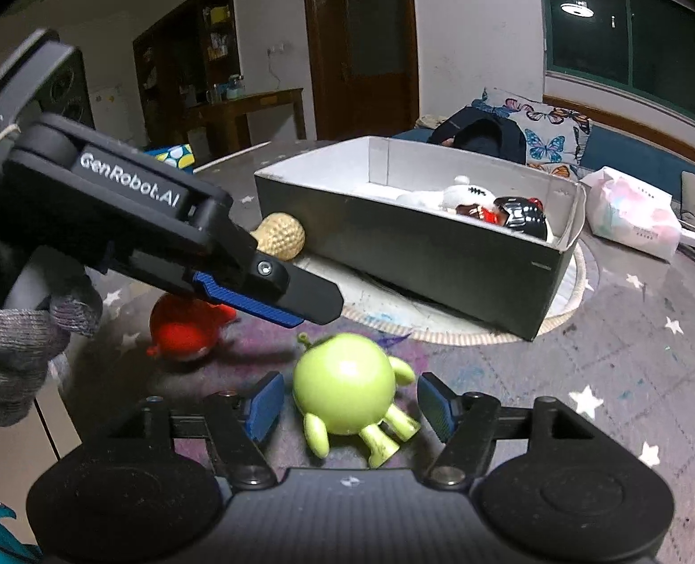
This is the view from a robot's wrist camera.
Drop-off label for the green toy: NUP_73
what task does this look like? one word Tidying
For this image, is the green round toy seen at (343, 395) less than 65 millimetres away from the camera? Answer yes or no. no
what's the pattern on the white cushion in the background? The cushion has butterflies on it.
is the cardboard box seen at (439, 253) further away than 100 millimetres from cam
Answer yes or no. yes
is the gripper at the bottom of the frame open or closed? The gripper is open.
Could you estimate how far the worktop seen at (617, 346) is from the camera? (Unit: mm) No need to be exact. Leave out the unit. 184
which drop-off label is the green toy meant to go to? The green toy goes to NUP_73.
